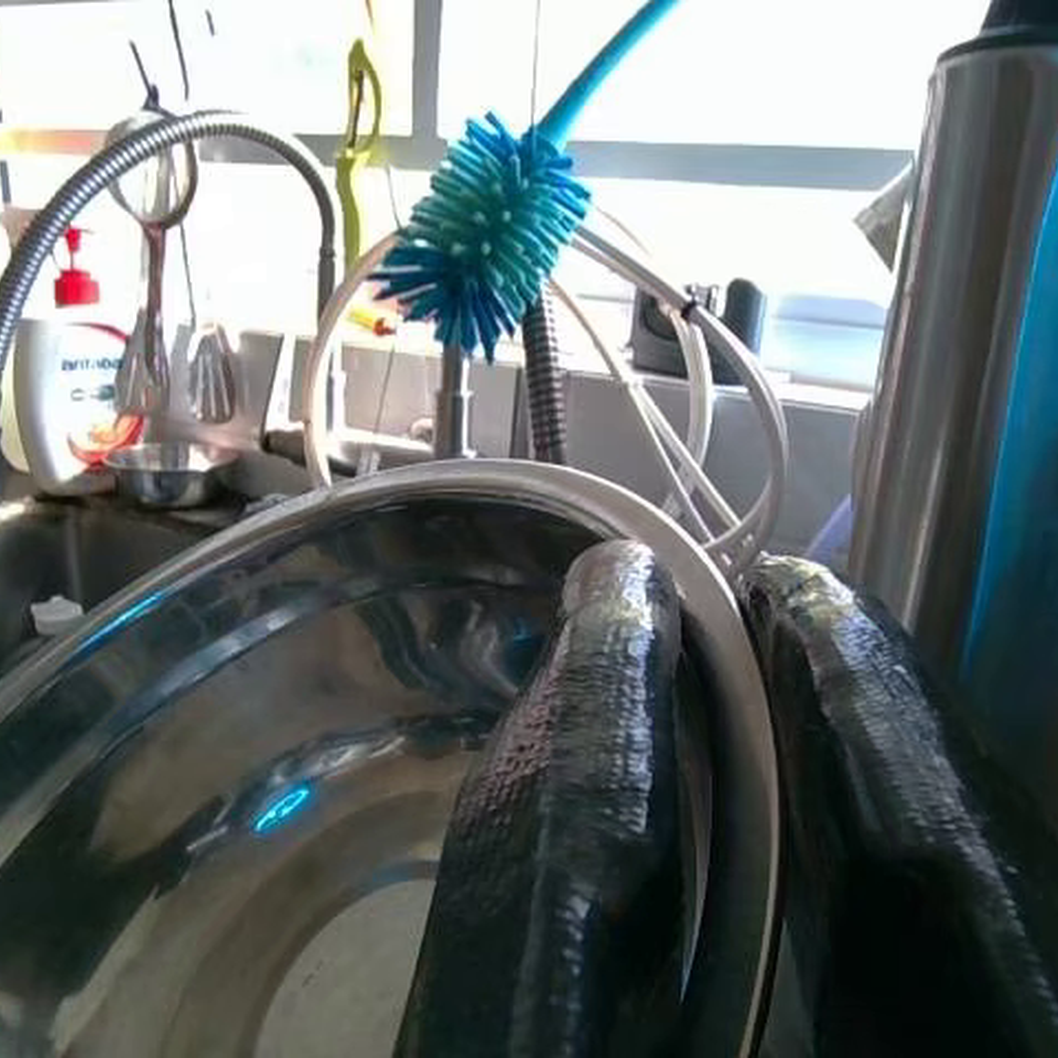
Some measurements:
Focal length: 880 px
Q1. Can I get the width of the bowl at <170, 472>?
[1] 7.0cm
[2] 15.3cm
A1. 1

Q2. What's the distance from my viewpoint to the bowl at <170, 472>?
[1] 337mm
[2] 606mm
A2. 2

